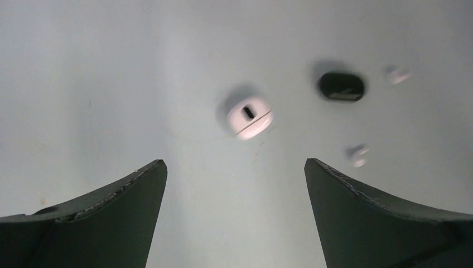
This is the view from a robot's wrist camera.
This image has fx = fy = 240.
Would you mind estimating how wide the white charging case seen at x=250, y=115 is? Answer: I'd estimate 5.4cm.
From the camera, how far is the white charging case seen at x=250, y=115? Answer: It's about 29.9cm away.
